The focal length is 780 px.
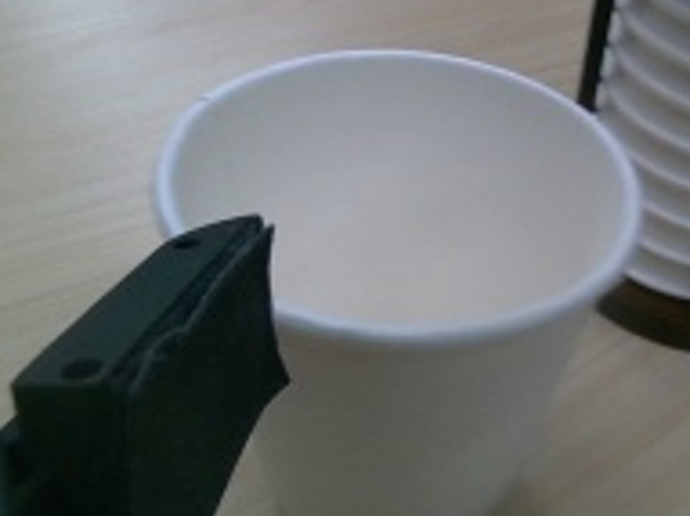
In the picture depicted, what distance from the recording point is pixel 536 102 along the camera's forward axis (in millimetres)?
166

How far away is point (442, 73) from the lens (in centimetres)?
17.5

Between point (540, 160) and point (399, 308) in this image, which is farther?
point (399, 308)

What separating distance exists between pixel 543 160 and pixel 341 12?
0.272 metres

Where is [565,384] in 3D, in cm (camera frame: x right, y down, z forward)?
(6.5, 3.7, 22.4)

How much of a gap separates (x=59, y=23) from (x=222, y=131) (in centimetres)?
26.4

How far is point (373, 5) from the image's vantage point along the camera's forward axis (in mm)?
422

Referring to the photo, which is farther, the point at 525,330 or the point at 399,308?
the point at 399,308

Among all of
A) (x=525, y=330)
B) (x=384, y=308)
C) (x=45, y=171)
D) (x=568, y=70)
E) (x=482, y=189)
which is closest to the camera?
(x=525, y=330)

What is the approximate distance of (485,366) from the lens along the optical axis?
0.403 feet

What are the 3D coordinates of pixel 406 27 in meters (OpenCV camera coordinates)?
(0.032, -0.121, 0.403)

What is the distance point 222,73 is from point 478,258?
0.686ft

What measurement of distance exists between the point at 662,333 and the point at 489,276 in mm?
76

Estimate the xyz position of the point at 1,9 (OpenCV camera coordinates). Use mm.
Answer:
(-160, -119, 399)

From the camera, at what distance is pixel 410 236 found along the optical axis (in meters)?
0.196

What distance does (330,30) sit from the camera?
398mm

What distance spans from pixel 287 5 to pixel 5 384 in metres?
0.260

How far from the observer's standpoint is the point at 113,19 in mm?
397

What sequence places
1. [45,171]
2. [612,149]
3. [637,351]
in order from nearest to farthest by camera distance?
[612,149], [637,351], [45,171]

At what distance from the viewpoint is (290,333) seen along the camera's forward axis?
0.399ft

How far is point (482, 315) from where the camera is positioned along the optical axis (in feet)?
0.640

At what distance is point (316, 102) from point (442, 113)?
1.13 inches
